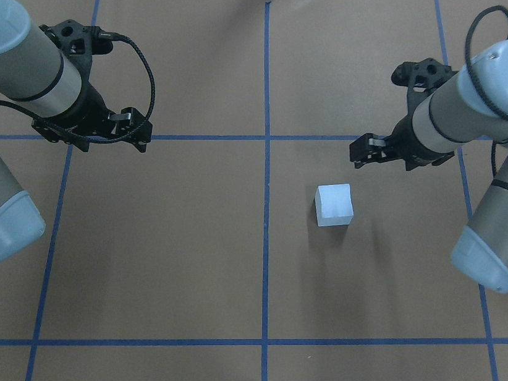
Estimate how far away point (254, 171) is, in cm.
87.2
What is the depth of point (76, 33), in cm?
53.1
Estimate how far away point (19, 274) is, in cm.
79.2
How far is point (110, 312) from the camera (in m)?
0.77
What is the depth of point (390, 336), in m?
0.76
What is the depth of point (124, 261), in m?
0.80
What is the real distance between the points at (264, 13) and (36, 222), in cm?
76.4
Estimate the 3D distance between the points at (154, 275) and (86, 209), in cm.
19.2
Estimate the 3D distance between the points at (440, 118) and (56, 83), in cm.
42.9
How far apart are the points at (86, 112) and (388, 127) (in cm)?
60.4
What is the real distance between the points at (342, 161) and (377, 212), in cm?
12.8
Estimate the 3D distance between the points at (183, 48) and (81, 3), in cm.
28.1
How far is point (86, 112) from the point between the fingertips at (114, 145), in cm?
15.4
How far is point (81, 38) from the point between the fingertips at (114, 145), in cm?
18.3
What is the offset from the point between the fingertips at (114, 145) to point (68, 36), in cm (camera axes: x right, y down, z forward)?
-0.4, -11.9, -14.0
